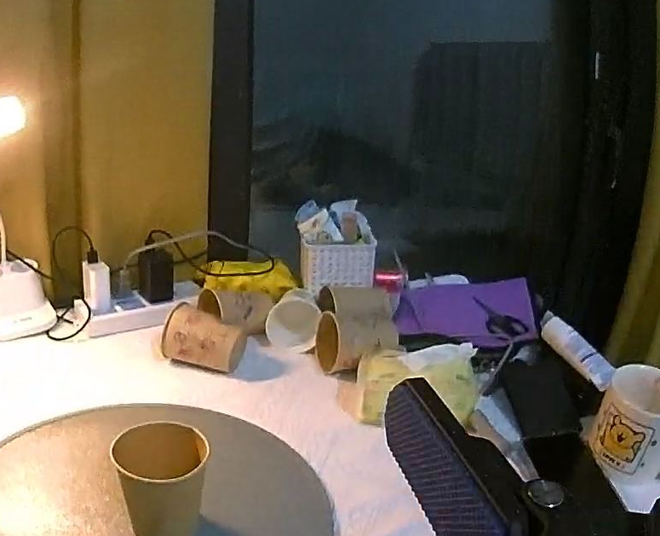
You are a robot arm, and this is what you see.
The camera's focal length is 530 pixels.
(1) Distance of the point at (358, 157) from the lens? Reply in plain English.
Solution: Roughly 888 mm from the viewpoint.
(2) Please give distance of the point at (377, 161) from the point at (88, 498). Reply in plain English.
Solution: I get 718 mm.
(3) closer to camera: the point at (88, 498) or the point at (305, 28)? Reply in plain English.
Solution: The point at (88, 498) is closer.
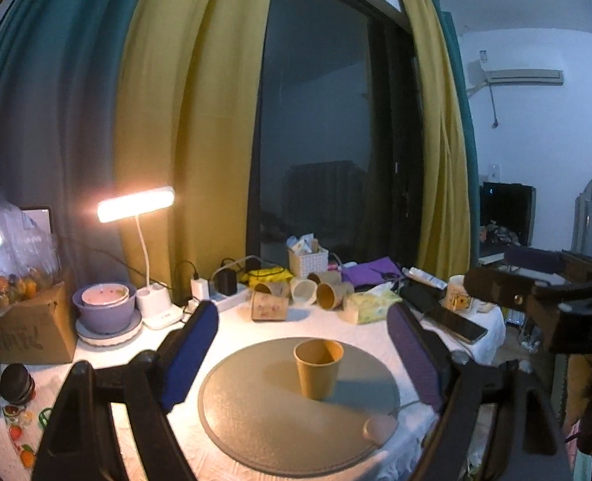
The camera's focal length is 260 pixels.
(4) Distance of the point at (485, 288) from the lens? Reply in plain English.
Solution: Roughly 105 mm from the viewpoint.
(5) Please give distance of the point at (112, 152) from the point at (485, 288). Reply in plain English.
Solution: I get 630 mm.
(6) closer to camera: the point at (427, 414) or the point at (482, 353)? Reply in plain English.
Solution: The point at (427, 414) is closer.
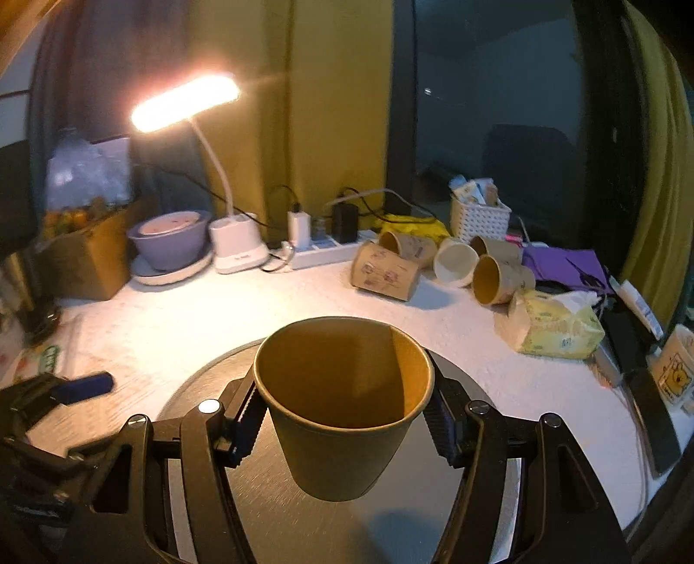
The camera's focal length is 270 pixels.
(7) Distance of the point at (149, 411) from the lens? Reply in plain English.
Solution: Roughly 187 mm from the viewpoint.
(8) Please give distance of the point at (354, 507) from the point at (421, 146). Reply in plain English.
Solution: I get 591 mm.
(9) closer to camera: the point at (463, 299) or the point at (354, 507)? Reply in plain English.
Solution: The point at (354, 507) is closer.
